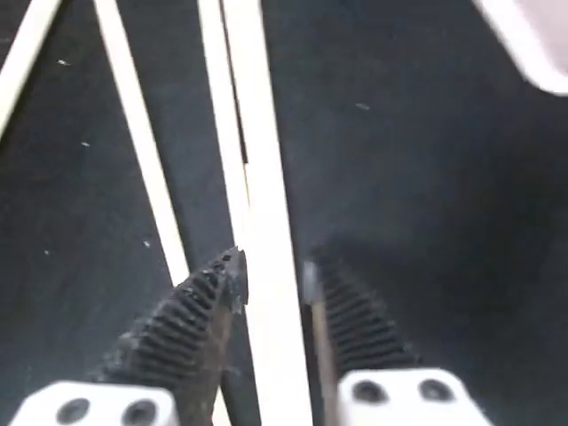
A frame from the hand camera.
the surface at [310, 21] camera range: 5 in
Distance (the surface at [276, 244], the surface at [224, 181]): 1 in
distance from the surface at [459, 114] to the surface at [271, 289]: 3 in
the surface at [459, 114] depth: 5 in
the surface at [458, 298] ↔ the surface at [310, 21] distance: 4 in
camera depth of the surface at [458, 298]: 6 in
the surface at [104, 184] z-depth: 5 in
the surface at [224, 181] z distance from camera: 5 in
